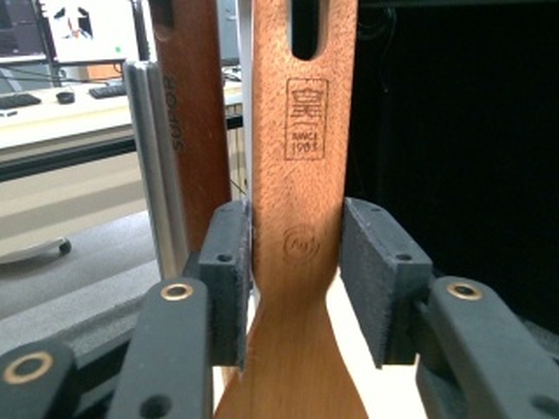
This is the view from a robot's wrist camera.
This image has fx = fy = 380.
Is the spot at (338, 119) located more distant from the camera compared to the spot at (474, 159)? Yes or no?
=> no
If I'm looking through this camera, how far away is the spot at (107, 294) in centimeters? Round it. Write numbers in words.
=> one hundred forty-seven centimetres
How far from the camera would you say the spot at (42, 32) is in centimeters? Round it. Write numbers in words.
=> one hundred thirty-one centimetres
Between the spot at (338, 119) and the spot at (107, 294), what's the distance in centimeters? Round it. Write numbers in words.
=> one hundred fifty-nine centimetres
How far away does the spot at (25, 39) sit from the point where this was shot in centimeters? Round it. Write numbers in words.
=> one hundred twenty-nine centimetres
